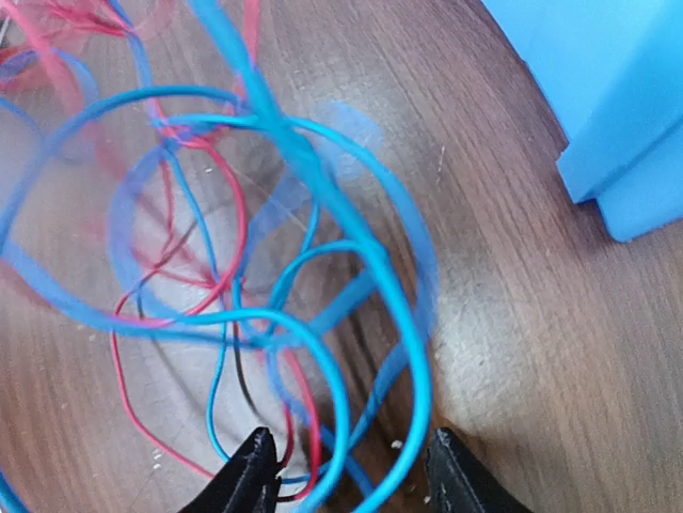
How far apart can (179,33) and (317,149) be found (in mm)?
115

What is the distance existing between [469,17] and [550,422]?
157 millimetres

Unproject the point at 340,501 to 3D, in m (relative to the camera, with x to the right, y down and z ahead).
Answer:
(-0.002, 0.080, 0.098)

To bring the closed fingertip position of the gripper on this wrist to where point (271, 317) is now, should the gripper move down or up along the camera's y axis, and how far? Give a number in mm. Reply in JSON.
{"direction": "up", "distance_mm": 36}

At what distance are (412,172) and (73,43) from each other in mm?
261

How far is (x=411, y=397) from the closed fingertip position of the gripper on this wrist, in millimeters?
24

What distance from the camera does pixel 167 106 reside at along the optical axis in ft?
0.465

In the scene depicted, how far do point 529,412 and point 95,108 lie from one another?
23.9cm

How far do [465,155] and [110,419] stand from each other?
171 mm

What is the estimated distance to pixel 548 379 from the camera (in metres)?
0.096

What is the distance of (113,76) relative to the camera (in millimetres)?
156

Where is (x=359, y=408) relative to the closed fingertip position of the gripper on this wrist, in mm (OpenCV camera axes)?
(2, -7, 12)

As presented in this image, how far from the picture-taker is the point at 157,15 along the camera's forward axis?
0.531ft

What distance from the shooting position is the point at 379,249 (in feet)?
0.370

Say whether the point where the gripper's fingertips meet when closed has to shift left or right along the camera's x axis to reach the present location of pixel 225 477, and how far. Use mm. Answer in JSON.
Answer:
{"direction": "left", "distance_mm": 28}

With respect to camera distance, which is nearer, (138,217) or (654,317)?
(654,317)

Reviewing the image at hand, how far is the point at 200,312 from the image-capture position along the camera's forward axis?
11.8 centimetres

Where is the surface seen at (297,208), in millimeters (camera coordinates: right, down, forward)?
(-17, -15, 120)

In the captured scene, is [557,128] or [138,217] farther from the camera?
[138,217]

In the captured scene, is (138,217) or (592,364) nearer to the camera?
(592,364)

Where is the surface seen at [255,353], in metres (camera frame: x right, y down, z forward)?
(-0.030, 0.032, 0.113)

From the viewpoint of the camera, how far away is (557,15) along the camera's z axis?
8.0 cm

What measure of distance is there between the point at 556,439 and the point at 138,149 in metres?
0.198

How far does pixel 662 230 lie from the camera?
97mm

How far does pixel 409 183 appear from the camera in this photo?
0.379ft
